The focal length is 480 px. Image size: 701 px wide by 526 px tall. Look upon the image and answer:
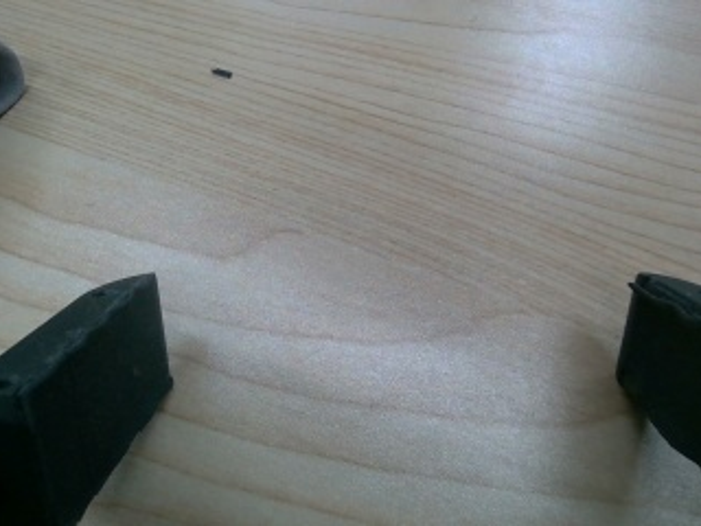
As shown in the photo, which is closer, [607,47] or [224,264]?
[224,264]

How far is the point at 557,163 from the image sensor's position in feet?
0.399

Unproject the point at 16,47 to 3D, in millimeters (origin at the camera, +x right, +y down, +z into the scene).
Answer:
(-100, -64, 141)

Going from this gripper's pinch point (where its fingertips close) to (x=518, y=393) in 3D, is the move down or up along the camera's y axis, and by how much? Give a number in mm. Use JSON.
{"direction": "down", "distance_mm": 18}

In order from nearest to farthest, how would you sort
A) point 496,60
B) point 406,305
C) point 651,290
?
point 651,290, point 406,305, point 496,60

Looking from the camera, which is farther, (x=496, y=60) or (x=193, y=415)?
(x=496, y=60)

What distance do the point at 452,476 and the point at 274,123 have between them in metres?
0.095

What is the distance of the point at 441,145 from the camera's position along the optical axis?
12.4cm

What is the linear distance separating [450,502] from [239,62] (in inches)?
4.92

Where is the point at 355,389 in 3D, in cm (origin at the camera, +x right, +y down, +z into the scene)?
(0.1, 2.5, 9.6)

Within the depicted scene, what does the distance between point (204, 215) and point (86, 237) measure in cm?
2.8

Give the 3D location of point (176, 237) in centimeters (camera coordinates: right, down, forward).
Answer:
(-4.1, -0.6, 11.1)

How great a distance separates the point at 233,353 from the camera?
99mm

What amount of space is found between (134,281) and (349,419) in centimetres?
4.7

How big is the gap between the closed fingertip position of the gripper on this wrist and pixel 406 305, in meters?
0.009

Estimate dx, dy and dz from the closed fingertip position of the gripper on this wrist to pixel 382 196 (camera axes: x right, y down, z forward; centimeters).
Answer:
(-0.1, -2.5, 0.4)

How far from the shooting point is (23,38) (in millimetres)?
143

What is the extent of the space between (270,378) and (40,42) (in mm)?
126

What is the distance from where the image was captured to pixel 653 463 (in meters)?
0.090

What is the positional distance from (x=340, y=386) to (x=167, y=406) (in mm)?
35

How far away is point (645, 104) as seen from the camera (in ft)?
0.428

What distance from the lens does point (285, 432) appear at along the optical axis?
92 mm

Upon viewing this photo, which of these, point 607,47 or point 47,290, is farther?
point 607,47

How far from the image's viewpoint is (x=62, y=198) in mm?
116

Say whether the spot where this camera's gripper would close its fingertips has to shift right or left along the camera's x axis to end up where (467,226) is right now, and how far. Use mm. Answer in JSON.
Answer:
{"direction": "right", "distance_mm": 19}

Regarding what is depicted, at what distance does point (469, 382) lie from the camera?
0.097 meters

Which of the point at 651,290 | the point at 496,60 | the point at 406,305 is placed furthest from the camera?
the point at 496,60
